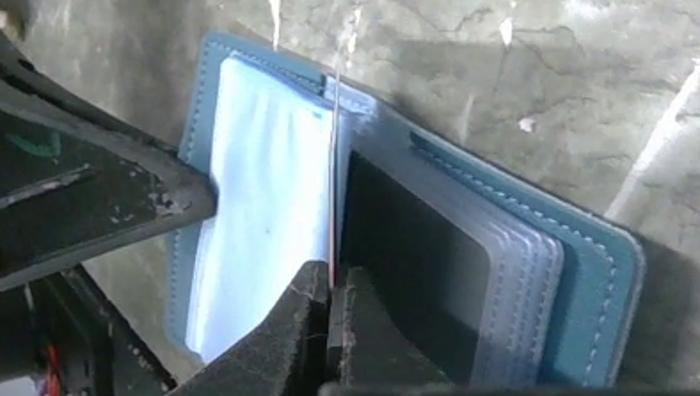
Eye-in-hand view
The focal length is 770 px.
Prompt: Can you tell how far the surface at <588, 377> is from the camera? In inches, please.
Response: Approximately 5.0 in

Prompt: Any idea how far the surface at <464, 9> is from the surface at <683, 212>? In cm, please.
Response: Approximately 5.9 cm

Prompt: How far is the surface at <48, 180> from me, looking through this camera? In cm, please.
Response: Approximately 23.0 cm

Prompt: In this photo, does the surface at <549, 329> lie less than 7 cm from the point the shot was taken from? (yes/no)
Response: No

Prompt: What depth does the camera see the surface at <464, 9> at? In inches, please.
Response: Approximately 5.9 in

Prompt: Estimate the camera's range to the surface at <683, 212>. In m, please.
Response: Approximately 0.118 m

